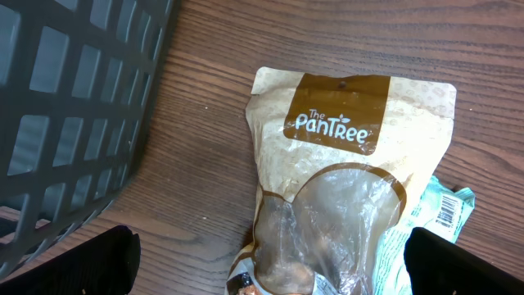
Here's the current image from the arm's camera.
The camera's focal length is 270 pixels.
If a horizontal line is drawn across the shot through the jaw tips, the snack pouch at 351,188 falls above it.
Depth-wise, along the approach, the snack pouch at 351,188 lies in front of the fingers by 3.5 inches.
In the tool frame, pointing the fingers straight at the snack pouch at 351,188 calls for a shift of 2.5 inches right and 1.5 inches down.
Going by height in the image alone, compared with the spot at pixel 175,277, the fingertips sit higher.
